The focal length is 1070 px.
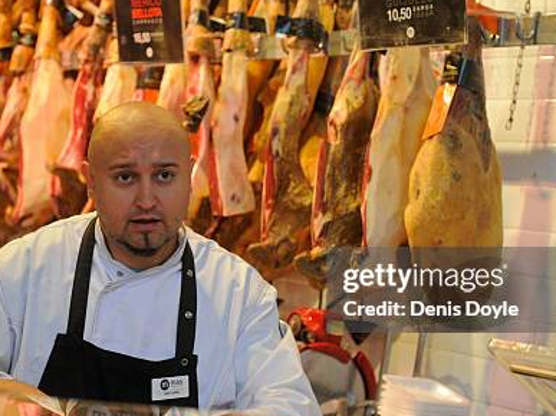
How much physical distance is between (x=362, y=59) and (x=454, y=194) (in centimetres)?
75

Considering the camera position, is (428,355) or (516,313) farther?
(428,355)

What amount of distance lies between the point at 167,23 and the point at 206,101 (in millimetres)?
382

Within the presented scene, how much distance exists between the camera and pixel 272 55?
450 cm

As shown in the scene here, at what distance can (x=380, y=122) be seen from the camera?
12.4 ft

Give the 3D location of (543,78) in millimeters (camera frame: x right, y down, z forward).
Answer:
(1011, -495, 4091)

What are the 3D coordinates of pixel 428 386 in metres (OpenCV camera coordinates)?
(0.48, 0.57, 3.46)

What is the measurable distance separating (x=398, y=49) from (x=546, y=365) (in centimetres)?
197

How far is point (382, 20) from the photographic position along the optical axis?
3.54 m

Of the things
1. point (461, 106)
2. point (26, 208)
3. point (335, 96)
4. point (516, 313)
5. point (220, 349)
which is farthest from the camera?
point (26, 208)

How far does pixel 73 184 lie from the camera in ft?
16.9

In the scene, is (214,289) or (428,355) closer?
(214,289)

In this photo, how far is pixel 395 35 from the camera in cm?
351

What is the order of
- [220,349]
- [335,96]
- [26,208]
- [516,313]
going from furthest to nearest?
[26,208], [335,96], [220,349], [516,313]

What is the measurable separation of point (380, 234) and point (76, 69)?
2484 mm

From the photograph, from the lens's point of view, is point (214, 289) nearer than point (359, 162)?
Yes

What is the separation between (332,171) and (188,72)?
1.10m

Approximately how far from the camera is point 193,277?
122 inches

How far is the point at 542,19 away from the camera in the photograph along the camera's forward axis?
350 cm

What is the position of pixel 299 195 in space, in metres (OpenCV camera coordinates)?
(0.08, -0.05, 4.21)

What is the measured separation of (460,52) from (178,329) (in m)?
1.35

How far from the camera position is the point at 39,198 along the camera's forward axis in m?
5.34

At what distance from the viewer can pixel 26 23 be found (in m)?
6.00
